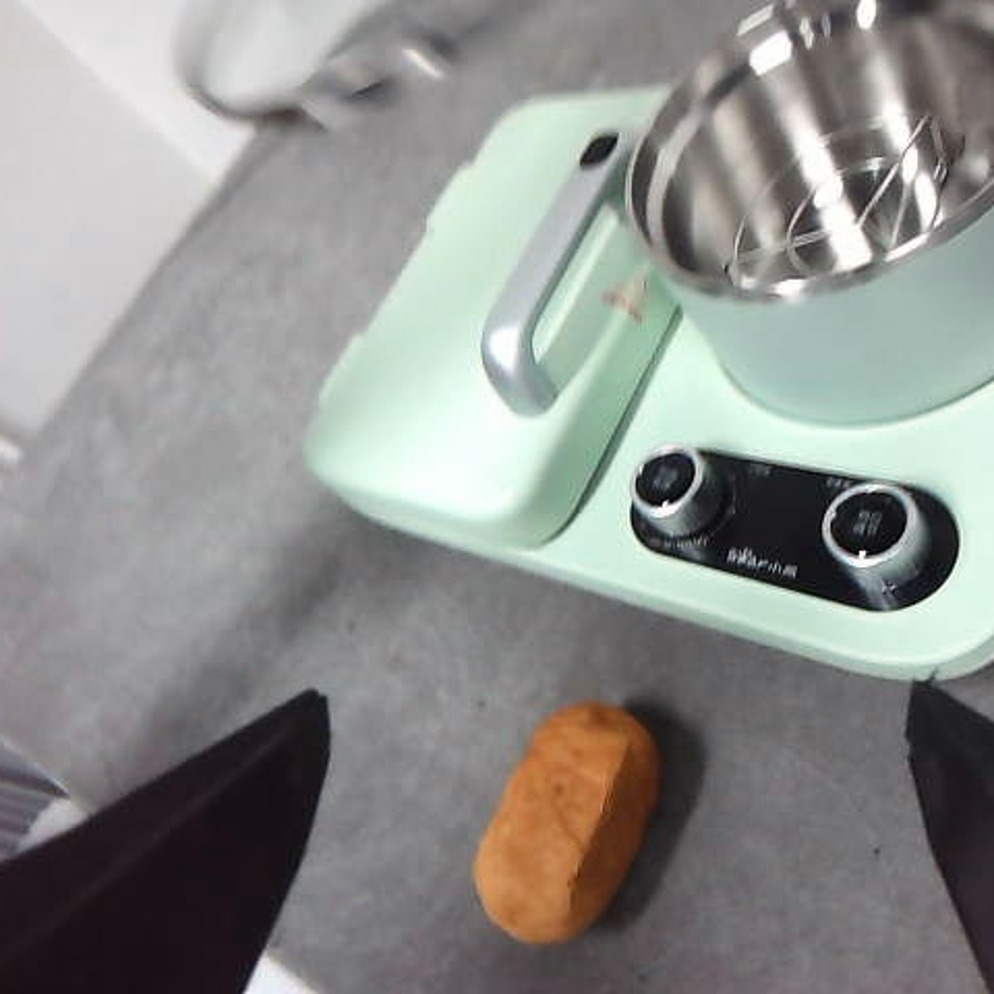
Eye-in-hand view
Planning a pinch grasp on the potato: how wide is it? Give it in centimetres.
5.6 cm.
How far is the chrome handle at (510,363) from me, looking through this camera? Give it in centimetres.
38.6 cm.
